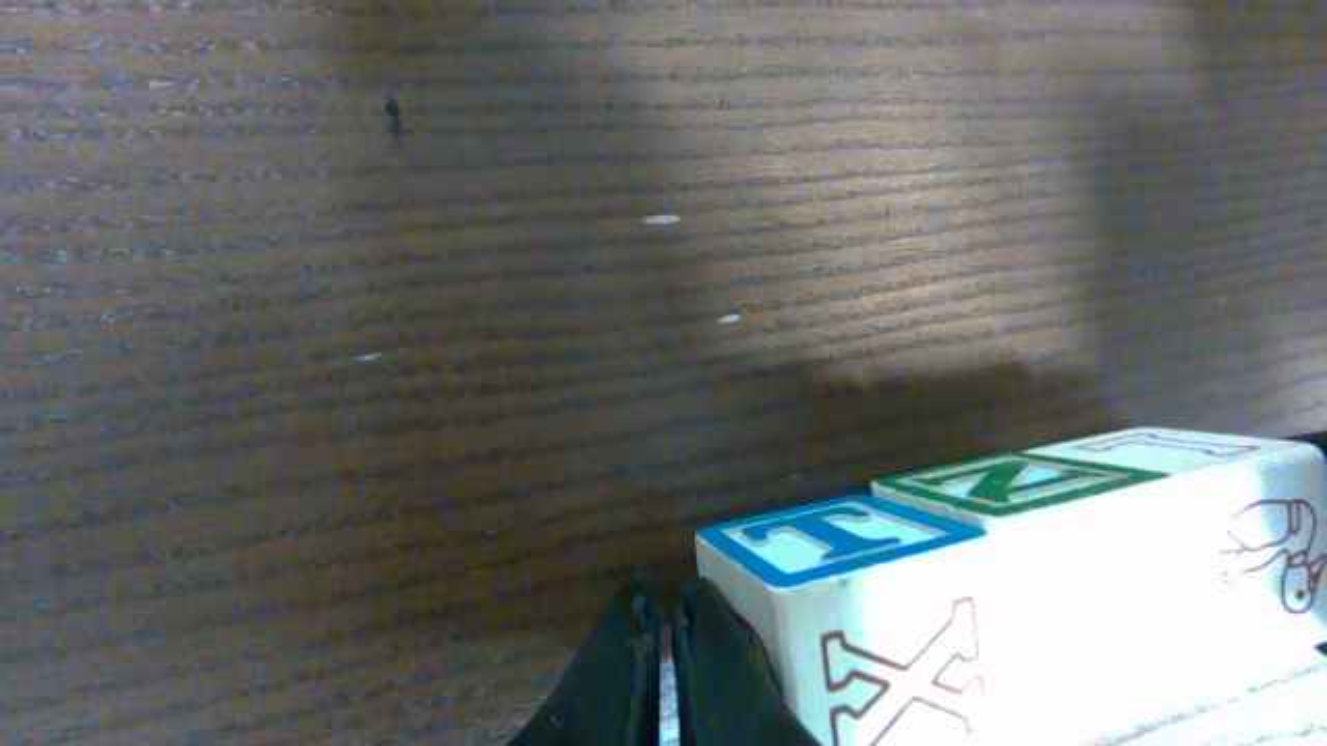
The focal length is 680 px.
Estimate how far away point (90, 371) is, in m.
0.078
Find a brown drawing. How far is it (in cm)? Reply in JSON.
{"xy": [909, 676], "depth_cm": 7.5}
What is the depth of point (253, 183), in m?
0.083
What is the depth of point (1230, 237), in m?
0.135
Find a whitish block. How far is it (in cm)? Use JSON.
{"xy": [851, 583], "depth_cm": 7.4}
